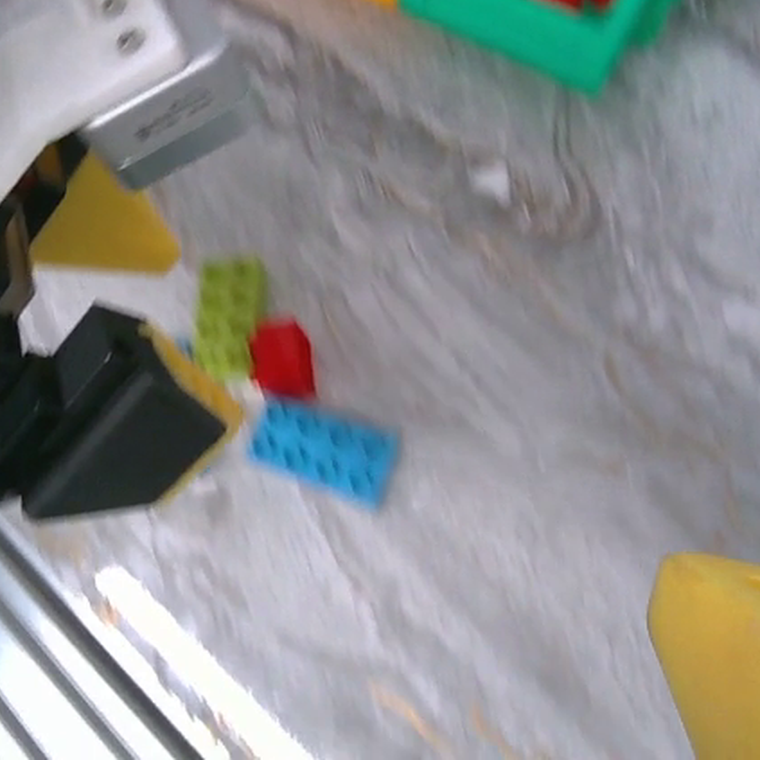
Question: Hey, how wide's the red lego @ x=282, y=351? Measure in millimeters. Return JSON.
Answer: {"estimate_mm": 27}

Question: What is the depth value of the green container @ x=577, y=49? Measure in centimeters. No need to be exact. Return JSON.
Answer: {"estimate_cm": 33}

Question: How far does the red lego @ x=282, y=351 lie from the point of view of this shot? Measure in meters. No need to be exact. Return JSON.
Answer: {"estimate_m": 0.32}

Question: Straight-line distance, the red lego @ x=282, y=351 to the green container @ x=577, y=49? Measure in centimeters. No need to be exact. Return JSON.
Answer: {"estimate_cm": 20}

